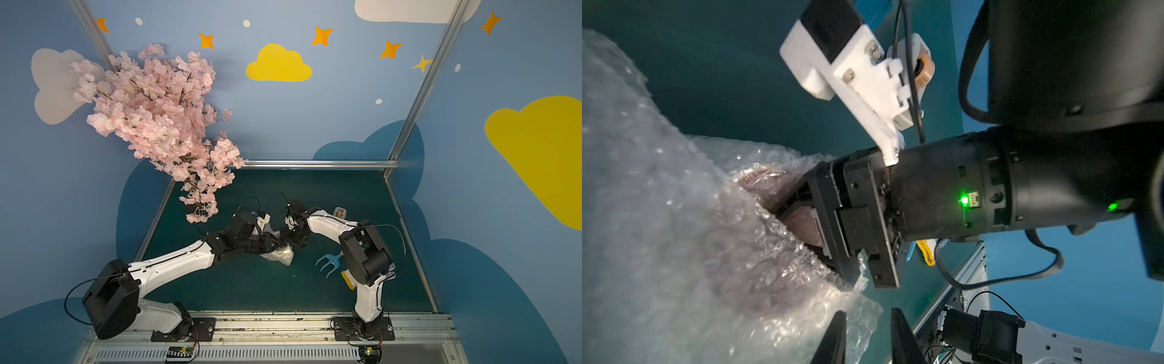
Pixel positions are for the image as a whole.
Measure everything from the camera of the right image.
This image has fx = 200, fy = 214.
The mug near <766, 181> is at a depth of 0.124 metres.
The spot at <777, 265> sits 0.117 metres from the camera.
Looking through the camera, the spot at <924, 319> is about 0.378 metres away.
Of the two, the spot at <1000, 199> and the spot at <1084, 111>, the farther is the spot at <1000, 199>.
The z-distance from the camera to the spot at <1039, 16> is 0.069 metres.
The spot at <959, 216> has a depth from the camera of 0.110 metres.
